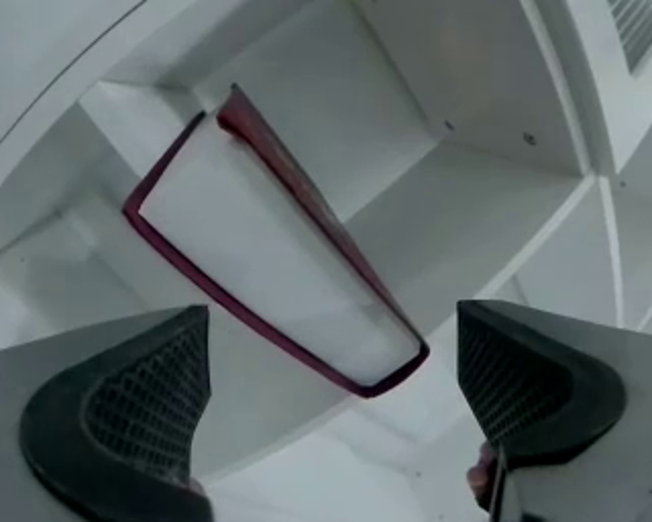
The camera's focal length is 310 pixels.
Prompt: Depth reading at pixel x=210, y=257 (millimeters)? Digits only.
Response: 103

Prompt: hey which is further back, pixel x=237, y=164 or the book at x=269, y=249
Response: book at x=269, y=249

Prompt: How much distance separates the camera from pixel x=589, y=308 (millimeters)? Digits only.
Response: 397

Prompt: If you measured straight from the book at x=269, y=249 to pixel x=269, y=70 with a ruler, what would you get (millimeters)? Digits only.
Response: 293

